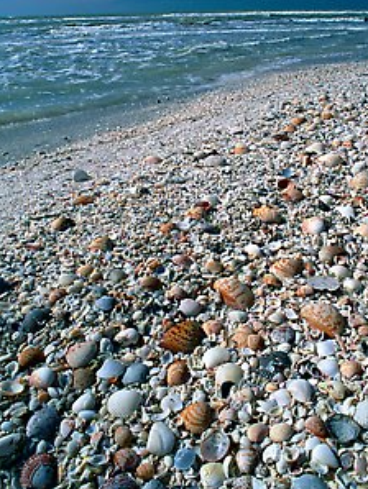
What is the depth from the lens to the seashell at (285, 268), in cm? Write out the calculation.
Opposite edges: (270, 267), (303, 267)
Actual size parallel to the image plane ≈ 4.8 cm
Size in the image = 303 - 270 = 33 px
Focal length ≈ 510 px
Depth = focal length * actual size / size in the image = 510 * 4.8 / 33 = 74.2 cm
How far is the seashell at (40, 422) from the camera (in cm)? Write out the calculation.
Opposite edges: (46, 404), (46, 441)
Actual size parallel to the image plane ≈ 3.8 cm
Size in the image = 441 - 404 = 37 px
Depth = focal length * actual size / size in the image = 510 * 3.8 / 37 = 52.4 cm
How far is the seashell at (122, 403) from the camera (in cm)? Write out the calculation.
Opposite edges: (106, 402), (142, 402)
Actual size parallel to the image plane ≈ 3.8 cm
Size in the image = 142 - 106 = 36 px
Depth = focal length * actual size / size in the image = 510 * 3.8 / 36 = 53.8 cm
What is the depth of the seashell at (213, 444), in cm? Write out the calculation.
Opposite edges: (214, 431), (214, 462)
Actual size parallel to the image plane ≈ 3.1 cm
Size in the image = 462 - 431 = 31 px
Depth = focal length * actual size / size in the image = 510 * 3.1 / 31 = 51.0 cm
